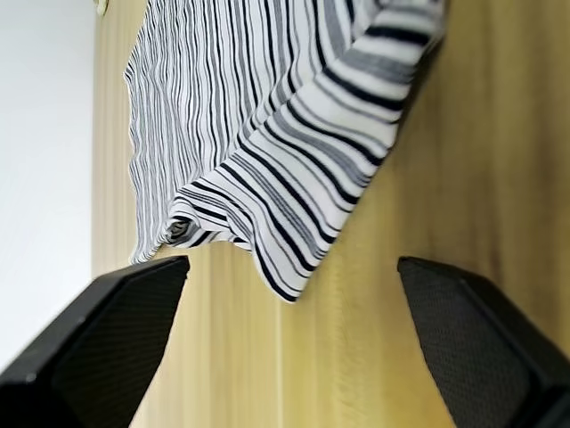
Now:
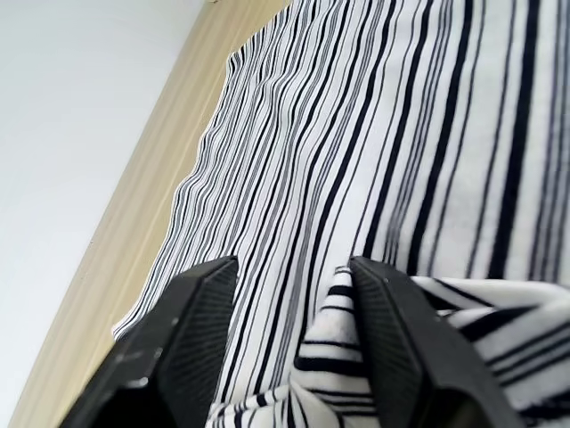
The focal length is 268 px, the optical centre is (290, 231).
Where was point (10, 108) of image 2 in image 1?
out of view
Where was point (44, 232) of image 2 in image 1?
[39, 247]
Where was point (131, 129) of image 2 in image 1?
[69, 147]
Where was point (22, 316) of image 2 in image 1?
[52, 312]
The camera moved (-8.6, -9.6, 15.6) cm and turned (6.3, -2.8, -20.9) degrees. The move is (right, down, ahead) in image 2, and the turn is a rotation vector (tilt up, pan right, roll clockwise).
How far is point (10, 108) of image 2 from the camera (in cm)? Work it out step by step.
Same point in image 1: out of view, so can't triangulate
Depth by eye ~ 41.4 cm
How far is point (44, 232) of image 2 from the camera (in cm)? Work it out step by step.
Same point in image 1: (39, 247)
Lens distortion: small
Without the rotation = (39, 247) rotated by (-6.3, 2.8, 20.9) degrees = (69, 190)
Parallax in y = 190 - 232 = -42 px
Pixels from centre = 190 - 231 = -41 px
Depth = (focal length * move down - pixels from centre * move ahead) / parallax = (268 * (-9.6) - (-41) * 15.6) / (-42) = (-2572.8 - (-639.6)) / (-42) = -1933.2 / (-42) = 46.0 cm
